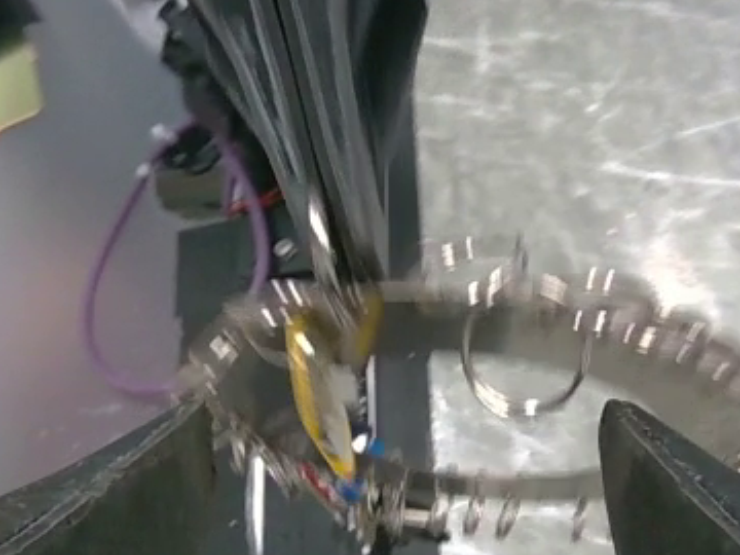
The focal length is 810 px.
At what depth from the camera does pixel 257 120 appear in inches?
5.31

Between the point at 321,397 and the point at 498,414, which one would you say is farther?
the point at 498,414

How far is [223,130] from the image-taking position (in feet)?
1.576

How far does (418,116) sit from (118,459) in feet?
1.558

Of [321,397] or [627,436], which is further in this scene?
[321,397]

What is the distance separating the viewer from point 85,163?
615 mm

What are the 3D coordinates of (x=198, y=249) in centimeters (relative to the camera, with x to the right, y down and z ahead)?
(-11.4, -1.8, 55.1)

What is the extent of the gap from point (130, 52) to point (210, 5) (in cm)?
56.2

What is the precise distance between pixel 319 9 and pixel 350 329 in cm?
5.3

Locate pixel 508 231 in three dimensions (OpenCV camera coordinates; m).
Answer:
(0.087, -0.029, 0.504)

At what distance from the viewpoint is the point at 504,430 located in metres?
0.447

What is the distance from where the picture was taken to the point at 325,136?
133 mm

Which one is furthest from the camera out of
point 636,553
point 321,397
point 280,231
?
point 280,231

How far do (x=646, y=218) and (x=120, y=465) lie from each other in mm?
428

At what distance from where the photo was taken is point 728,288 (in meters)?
0.450

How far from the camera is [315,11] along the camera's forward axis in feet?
0.427

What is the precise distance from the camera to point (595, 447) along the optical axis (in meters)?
0.431

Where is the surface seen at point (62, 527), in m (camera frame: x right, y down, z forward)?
(-0.034, 0.028, 0.091)

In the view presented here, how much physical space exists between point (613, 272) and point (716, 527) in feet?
1.322

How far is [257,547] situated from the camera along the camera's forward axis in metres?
0.450

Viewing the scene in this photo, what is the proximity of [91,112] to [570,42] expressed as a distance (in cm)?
36.0

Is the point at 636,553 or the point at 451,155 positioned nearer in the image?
the point at 636,553

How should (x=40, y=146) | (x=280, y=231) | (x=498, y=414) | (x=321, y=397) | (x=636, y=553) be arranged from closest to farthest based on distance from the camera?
(x=636, y=553), (x=321, y=397), (x=498, y=414), (x=280, y=231), (x=40, y=146)
